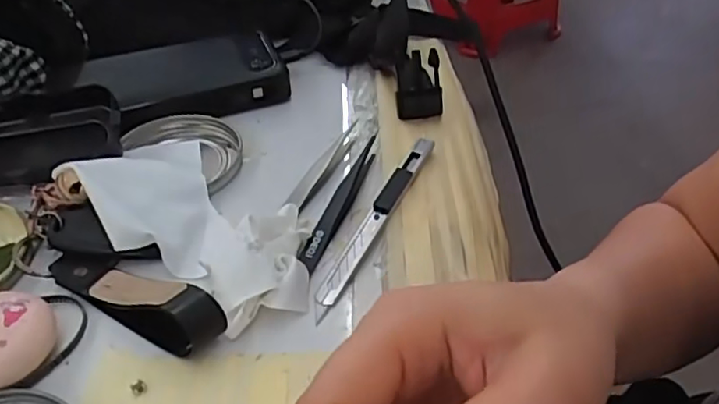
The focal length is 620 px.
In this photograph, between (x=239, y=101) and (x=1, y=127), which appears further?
(x=239, y=101)

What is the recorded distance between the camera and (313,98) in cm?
46.4

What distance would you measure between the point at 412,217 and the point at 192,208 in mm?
122

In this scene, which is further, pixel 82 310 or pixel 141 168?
pixel 141 168

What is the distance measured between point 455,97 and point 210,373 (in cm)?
25.7

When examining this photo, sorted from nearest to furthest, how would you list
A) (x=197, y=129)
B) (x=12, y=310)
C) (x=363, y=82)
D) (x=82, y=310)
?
(x=12, y=310) → (x=82, y=310) → (x=197, y=129) → (x=363, y=82)

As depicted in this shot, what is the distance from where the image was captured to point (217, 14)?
1.687 feet

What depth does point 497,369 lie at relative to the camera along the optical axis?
18.3 centimetres

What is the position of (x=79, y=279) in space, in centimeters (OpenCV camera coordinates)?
(-13.9, 3.9, 30.6)

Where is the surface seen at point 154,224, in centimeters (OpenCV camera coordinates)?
(-10.6, 1.1, 31.9)

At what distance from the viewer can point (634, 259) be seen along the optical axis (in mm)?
306

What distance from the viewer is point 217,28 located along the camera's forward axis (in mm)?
507

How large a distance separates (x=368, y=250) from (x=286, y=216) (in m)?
0.046

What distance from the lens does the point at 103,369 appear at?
27.4cm

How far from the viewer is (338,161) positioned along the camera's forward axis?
15.07 inches

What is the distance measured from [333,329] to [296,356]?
2.2cm

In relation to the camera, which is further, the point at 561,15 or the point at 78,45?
the point at 561,15

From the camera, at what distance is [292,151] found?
402 mm

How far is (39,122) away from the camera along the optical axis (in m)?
0.380

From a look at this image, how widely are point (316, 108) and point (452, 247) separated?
18.5 cm

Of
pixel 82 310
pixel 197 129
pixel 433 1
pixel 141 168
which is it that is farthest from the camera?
pixel 433 1

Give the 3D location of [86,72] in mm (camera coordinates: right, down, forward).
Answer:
(-189, -90, 425)

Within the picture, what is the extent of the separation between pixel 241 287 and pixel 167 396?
0.056 metres
